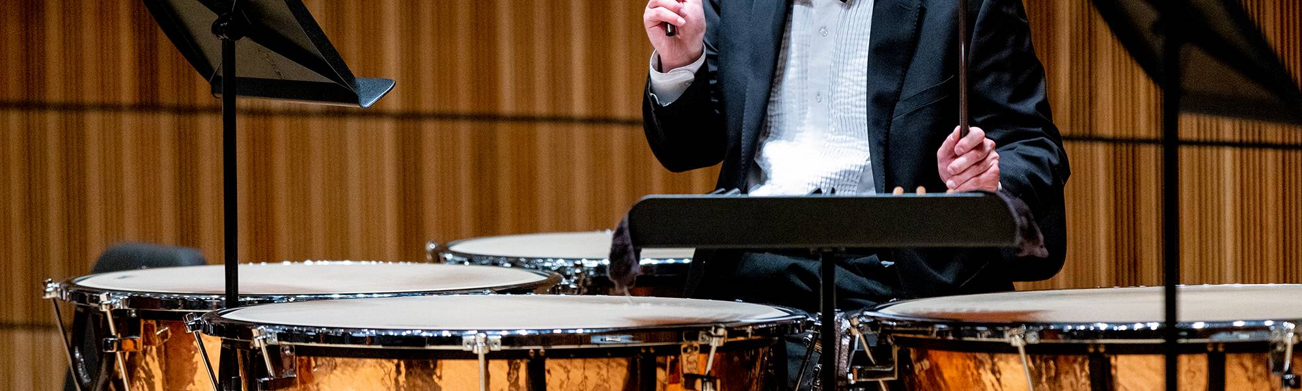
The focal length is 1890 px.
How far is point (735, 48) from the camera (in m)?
2.990
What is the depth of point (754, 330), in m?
2.219
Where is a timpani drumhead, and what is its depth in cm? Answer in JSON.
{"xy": [506, 310], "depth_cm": 239.9}
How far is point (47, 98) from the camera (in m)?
4.578
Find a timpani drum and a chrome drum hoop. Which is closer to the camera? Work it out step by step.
Timpani drum: at (573, 259), depth ≈ 327.5 cm
Chrome drum hoop: at (504, 337), depth ≈ 212.9 cm
Depths: 212.9 < 327.5
Answer: chrome drum hoop
